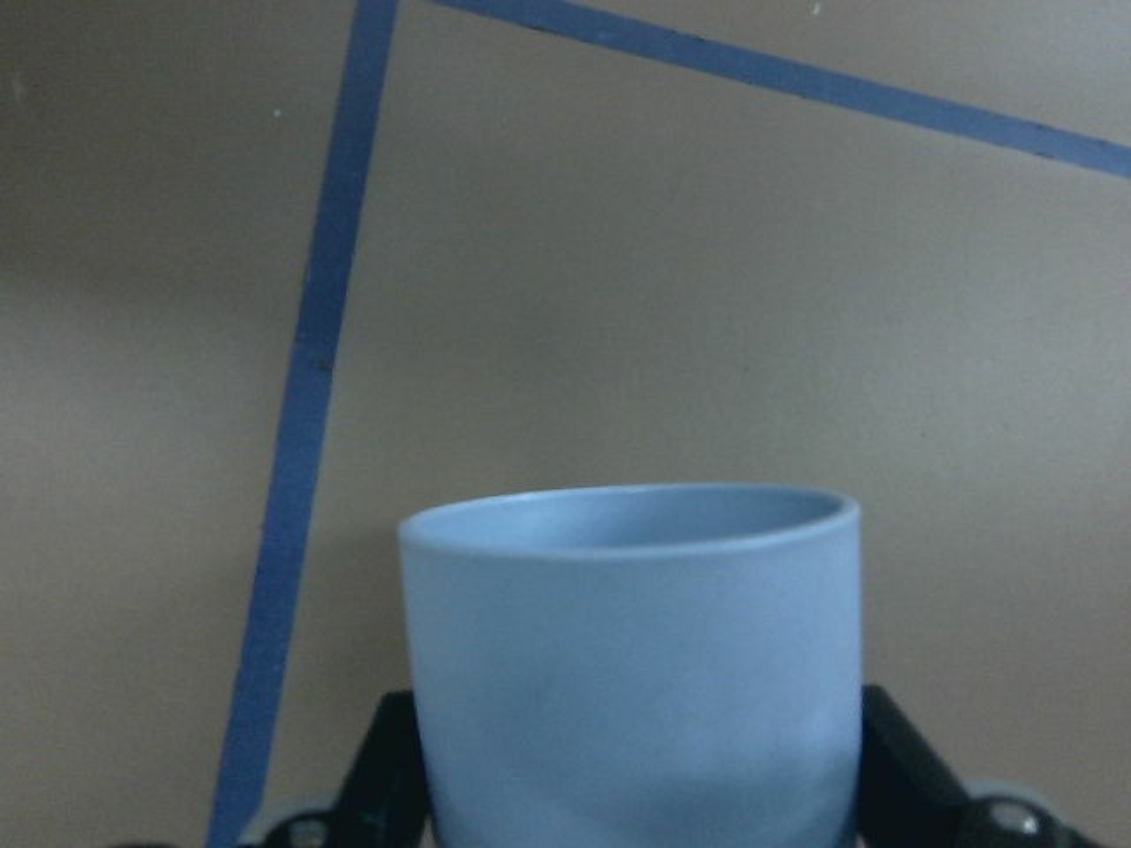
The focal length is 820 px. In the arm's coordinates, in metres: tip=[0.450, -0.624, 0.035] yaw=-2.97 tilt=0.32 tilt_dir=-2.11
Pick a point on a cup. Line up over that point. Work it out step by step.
Cup: pixel (637, 654)
Going straight down, the gripper lands at: (631, 725)
Gap right in the image ≈ -0.011 m
Gap up in the image ≈ 0.019 m
Image right, in the arm's axes = (cos(yaw), sin(yaw)) = (cos(-2.97), sin(-2.97)) = (-0.985, -0.171)
Image up, in the arm's axes = (-sin(yaw), cos(yaw)) = (0.171, -0.985)
Move = gap right × image right + gap up × image up = -0.011 × (-0.985, -0.171) + 0.019 × (0.171, -0.985) = (0.014, -0.017) m
Target = tip + move = (0.450, -0.624) + (0.014, -0.017) = (0.464, -0.641) m
Distance to move = √(0.014² + (-0.017)²) = 0.022 m
Lined up already (within 0.02 m)? 0.022 ≥ 0.02, so no
